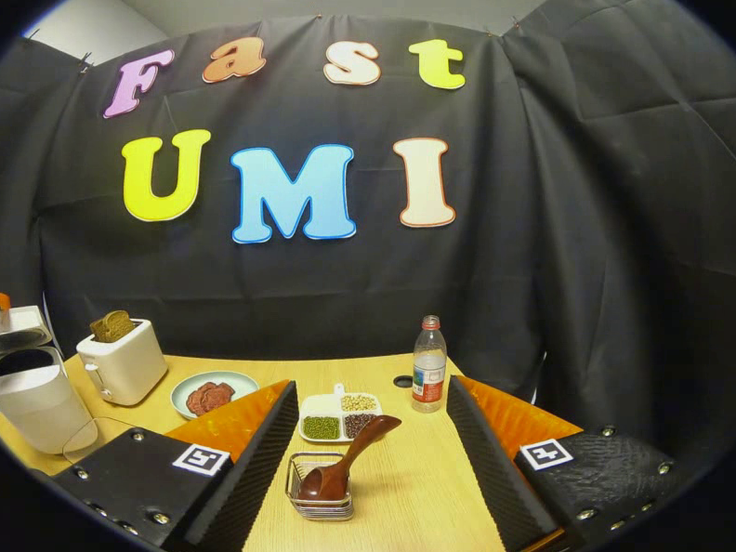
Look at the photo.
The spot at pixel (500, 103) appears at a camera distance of 31.6 in.
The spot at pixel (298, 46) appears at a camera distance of 28.9 in.
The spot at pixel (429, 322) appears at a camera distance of 20.4 in.
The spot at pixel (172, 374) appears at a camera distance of 24.8 in.
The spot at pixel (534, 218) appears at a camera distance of 31.0 in.
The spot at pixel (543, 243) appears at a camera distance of 29.8 in.
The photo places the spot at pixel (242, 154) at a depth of 30.6 in.
